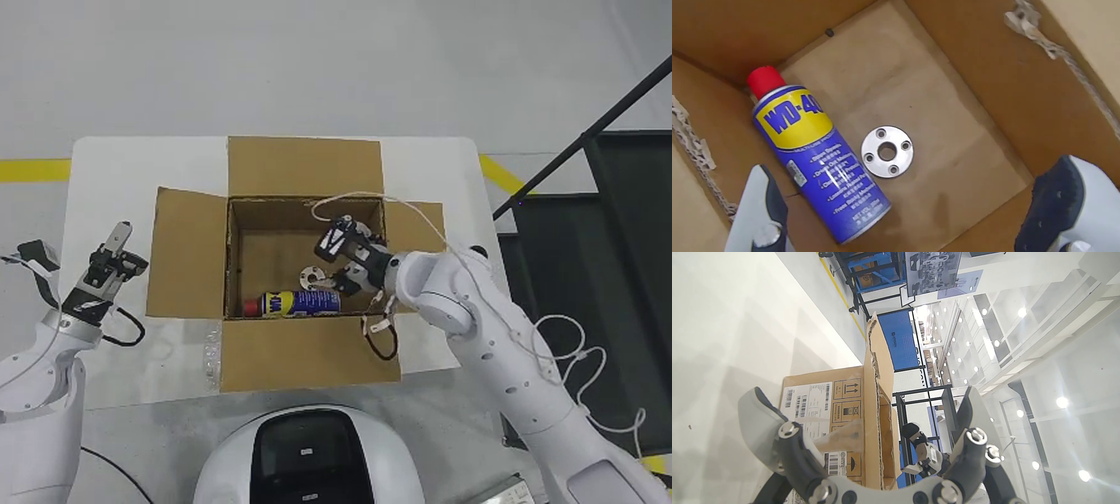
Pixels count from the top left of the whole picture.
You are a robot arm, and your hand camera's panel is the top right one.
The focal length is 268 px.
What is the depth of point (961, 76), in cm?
31.5
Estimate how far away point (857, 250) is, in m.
0.303
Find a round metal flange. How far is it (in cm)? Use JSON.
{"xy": [887, 152], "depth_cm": 30.3}
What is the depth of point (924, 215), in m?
0.310
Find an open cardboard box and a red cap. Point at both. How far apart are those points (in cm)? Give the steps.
Open cardboard box: at (1063, 9), depth ~ 15.9 cm
Red cap: at (766, 82), depth ~ 26.5 cm
Offset across the image ~ 24.0 cm
Depth offset = 26.5 - 15.9 = 10.6 cm
Distance = sqrt(offset across the image**2 + depth offset**2) = sqrt(24.0**2 + 10.6**2) = 26.2 cm
